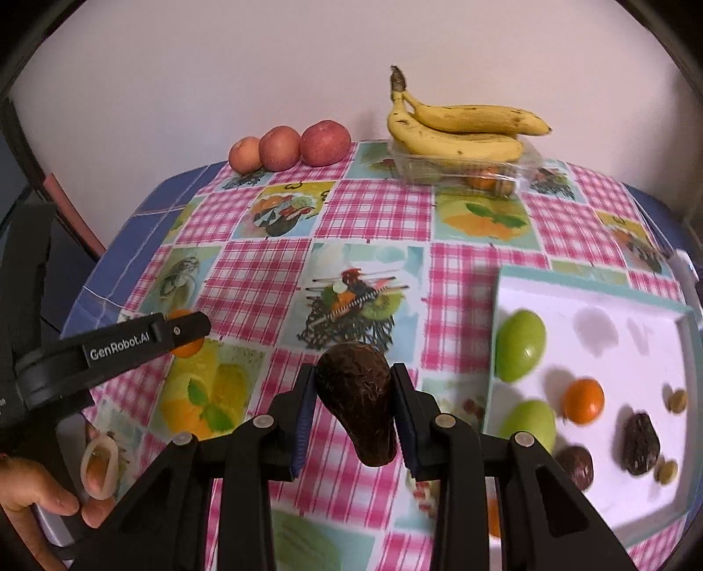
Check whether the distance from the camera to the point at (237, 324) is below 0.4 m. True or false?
true

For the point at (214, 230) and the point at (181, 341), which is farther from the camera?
point at (214, 230)

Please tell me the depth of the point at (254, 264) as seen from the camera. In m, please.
0.284

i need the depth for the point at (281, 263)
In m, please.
0.275

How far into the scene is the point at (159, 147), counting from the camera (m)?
0.474

